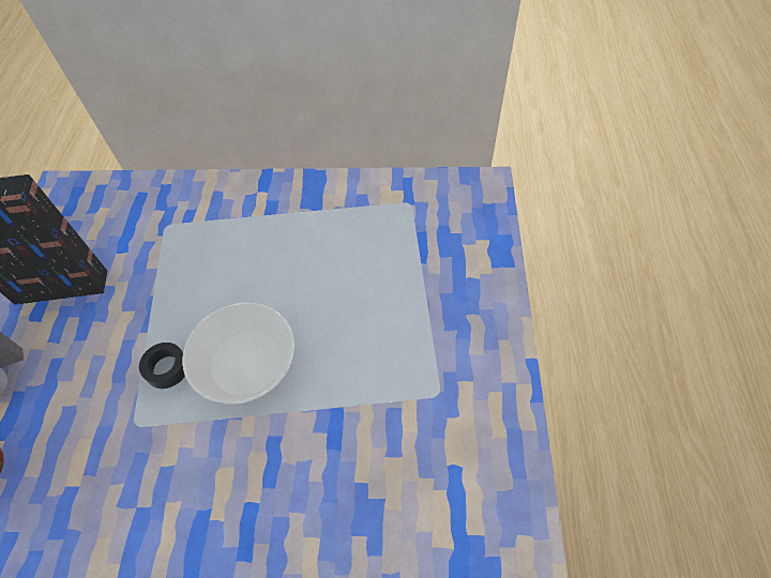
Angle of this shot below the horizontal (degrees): 58 deg
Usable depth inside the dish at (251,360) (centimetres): 3.3 centimeters
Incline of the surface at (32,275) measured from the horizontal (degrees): 90 deg
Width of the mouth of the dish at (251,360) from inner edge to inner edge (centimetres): 12.4 centimeters
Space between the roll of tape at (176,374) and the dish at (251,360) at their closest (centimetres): 1.2 centimeters
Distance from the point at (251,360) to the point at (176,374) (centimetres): 8.5 centimeters
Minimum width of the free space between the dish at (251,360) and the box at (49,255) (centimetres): 16.4 centimeters
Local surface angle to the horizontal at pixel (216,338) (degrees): 50 deg
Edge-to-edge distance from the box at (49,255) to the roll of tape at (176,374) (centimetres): 12.7 centimeters
